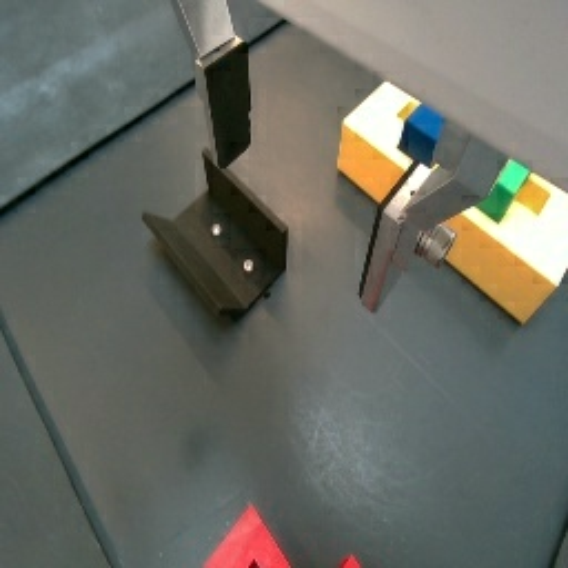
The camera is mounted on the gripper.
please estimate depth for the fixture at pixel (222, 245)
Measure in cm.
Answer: About 36.4 cm from the camera.
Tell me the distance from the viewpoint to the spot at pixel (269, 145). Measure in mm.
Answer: About 441 mm from the camera.
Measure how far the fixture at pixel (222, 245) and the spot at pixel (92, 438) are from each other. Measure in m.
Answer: approx 0.178 m
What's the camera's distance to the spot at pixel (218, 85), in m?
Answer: The depth is 0.153 m.
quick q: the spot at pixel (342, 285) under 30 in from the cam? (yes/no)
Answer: Yes.
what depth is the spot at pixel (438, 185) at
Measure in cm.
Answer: Roughly 10.1 cm.
